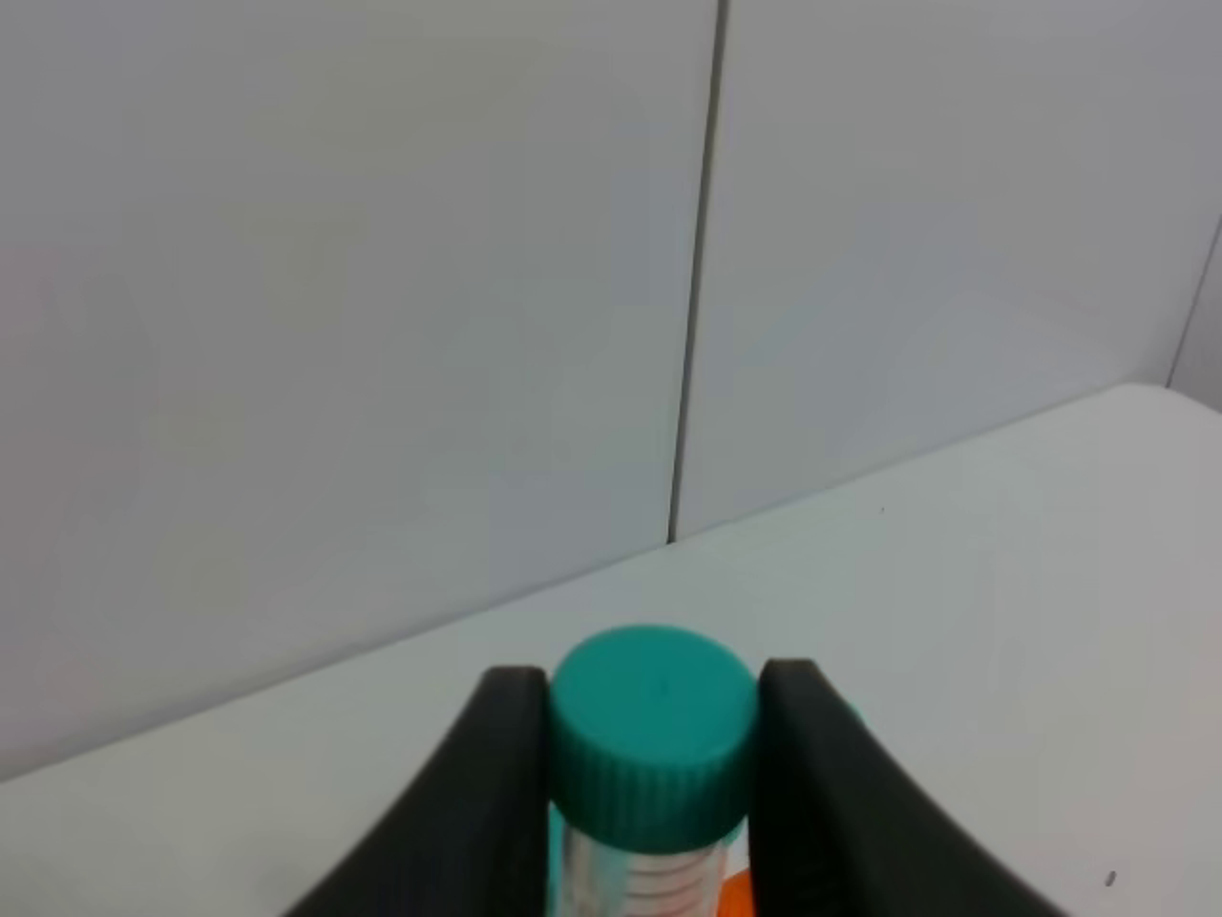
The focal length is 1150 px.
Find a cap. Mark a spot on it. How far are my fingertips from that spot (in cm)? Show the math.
Where the fingertips would meet: at (654, 747), depth ≈ 12.4 cm
Cap: at (650, 736), depth ≈ 10.7 cm
Ahead = object depth - fingertip depth = 10.7 - 12.4 = -1.7 cm
Right of the fingertips ≈ -0.1 cm
Down from the fingertips ≈ -0.5 cm
Total distance = √(ahead² + right² + down²) = √((-1.7)² + (-0.1)² + (-0.5)²) = 1.8 cm
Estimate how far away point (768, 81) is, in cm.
44.6
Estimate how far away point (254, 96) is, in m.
0.339
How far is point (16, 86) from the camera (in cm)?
30.3
